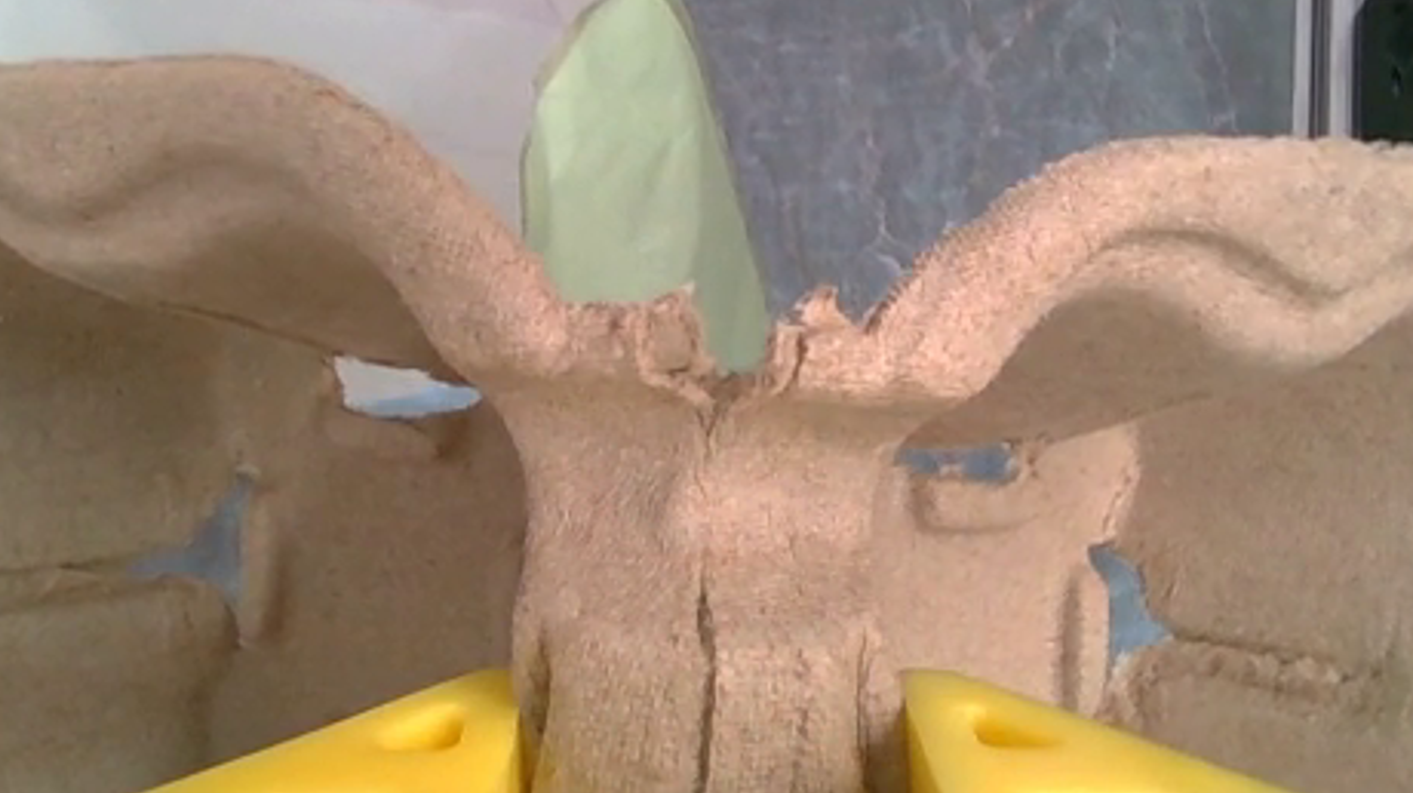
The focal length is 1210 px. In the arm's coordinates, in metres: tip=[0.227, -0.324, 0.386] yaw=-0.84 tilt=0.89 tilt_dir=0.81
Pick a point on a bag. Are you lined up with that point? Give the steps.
Bag: at (198, 1)
Where the gripper would land if it went straight down: (716, 727)
Error right in the picture ≈ -0.132 m
Error up in the picture ≈ 0.168 m
Picture right, in the arm's axes = (cos(yaw), sin(yaw)) = (cos(-0.84), sin(-0.84)) = (0.667, -0.745)
Picture up, in the arm's axes = (-sin(yaw), cos(yaw)) = (0.745, 0.667)
Move = error right × picture right + error up × picture up = -0.132 × (0.667, -0.745) + 0.168 × (0.745, 0.667) = (0.037, 0.210) m
Goal = tip + move = (0.227, -0.324) + (0.037, 0.210) = (0.264, -0.114) m
Length of the move = √(0.037² + 0.210²) = 0.213 m
Lined up (within 0.02 m)? 0.213 ≥ 0.02, so no
